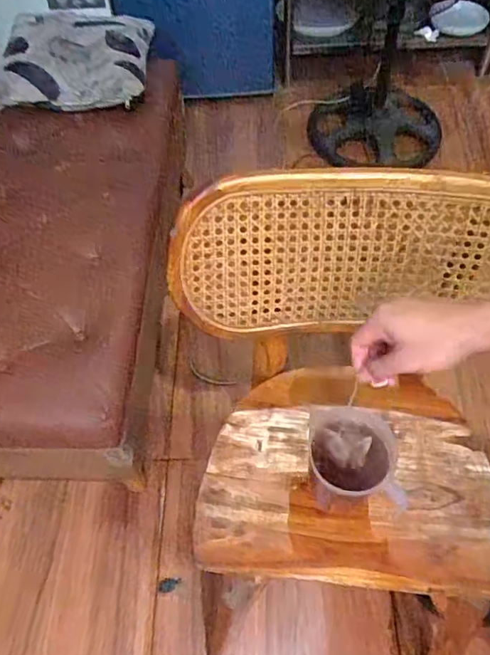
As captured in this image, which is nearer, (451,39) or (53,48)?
(53,48)

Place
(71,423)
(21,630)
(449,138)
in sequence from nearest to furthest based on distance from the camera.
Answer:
(71,423), (21,630), (449,138)

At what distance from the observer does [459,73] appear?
1931 mm

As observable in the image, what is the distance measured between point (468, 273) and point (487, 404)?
709 mm

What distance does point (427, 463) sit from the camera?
2.632ft

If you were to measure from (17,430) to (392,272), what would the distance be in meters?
0.692

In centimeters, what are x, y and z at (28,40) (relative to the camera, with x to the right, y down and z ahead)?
(-51.9, -68.8, 130.1)

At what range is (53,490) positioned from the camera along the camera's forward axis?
1215 millimetres

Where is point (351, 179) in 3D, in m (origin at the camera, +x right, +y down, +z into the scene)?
(0.129, -0.179, 0.641)

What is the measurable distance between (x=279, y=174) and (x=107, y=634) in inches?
38.43

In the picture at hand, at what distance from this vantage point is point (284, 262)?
69.8 cm

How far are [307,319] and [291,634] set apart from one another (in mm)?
703

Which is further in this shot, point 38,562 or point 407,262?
point 38,562

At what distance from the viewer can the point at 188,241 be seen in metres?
0.668

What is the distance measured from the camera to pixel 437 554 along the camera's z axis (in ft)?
2.419

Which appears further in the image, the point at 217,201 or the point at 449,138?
the point at 449,138

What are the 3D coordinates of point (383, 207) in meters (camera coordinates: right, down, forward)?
(0.173, -0.149, 0.657)

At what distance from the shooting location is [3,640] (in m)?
1.093

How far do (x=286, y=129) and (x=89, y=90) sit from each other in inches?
39.29

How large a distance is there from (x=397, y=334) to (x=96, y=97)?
1101mm

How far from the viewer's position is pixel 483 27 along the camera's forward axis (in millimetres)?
1840

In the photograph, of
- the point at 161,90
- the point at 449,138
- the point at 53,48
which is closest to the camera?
the point at 53,48

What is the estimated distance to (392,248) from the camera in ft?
2.237
